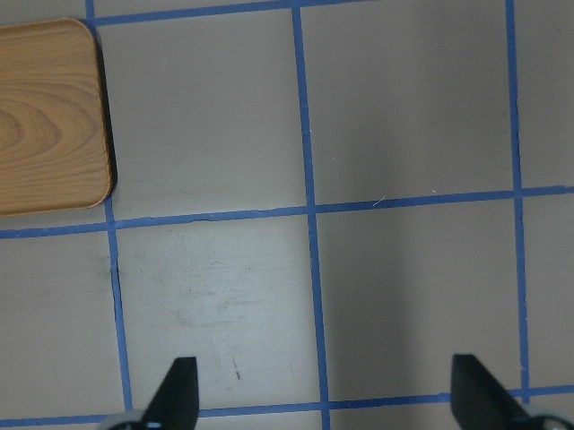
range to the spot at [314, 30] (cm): 47.9
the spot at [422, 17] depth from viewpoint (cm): 47.5
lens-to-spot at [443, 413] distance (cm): 50.0
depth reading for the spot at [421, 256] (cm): 49.0
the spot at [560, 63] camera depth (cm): 47.4
